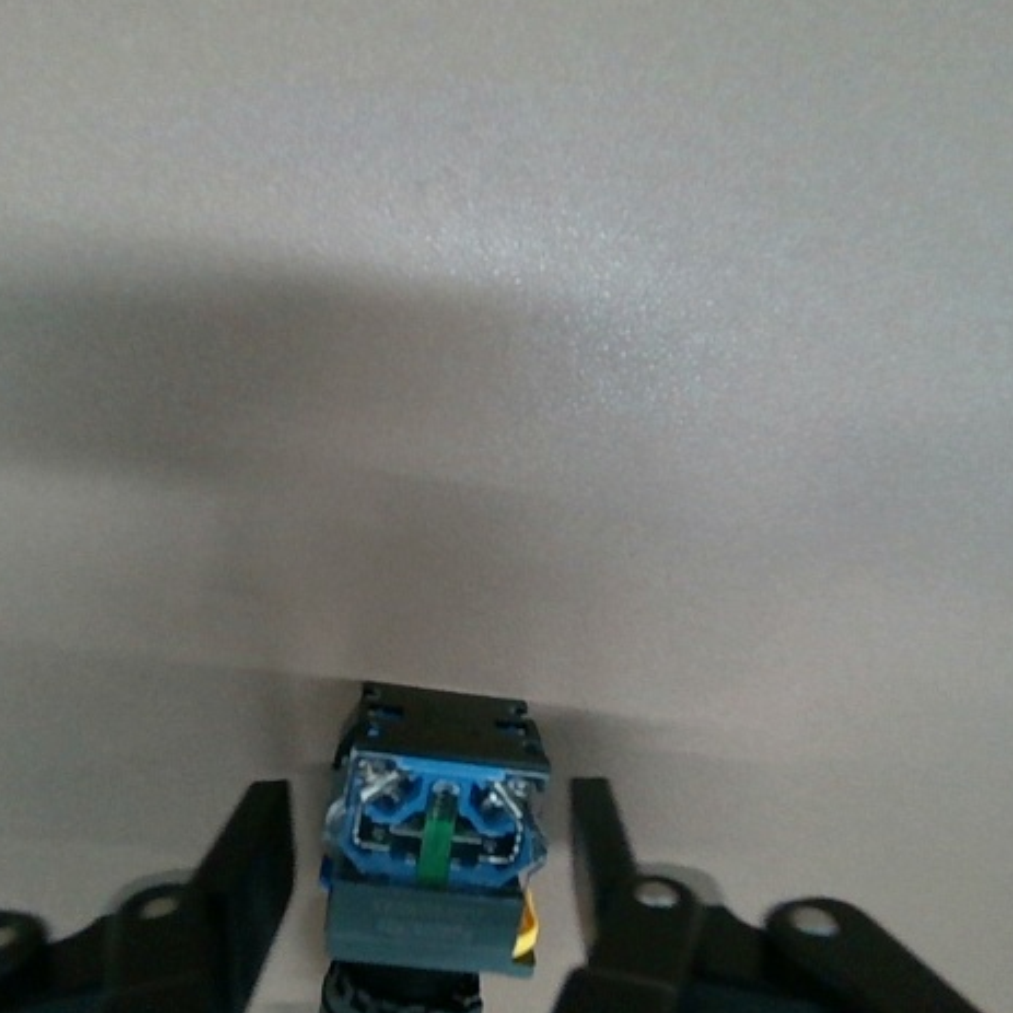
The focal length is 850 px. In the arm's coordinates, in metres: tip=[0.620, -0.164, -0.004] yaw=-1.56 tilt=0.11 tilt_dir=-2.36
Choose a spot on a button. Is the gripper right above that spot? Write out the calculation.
Button: pixel (434, 825)
Where the gripper would land: (428, 819)
Gap right in the image ≈ 0.001 m
Gap up in the image ≈ 0.014 m
Image right, in the arm's axes = (cos(yaw), sin(yaw)) = (cos(-1.56), sin(-1.56)) = (0.011, -1.000)
Image up, in the arm's axes = (-sin(yaw), cos(yaw)) = (1.000, 0.011)
Move = gap right * image right + gap up * image up = 0.001 * (0.011, -1.000) + 0.014 * (1.000, 0.011) = (0.014, -0.001) m
Goal = tip + move = (0.620, -0.164) + (0.014, -0.001) = (0.634, -0.165) m
Distance to move = sqrt(0.014^2 + (-0.001)^2) = 0.014 m
Lined up (within 0.02 m)? 0.014 < 0.02, so yes
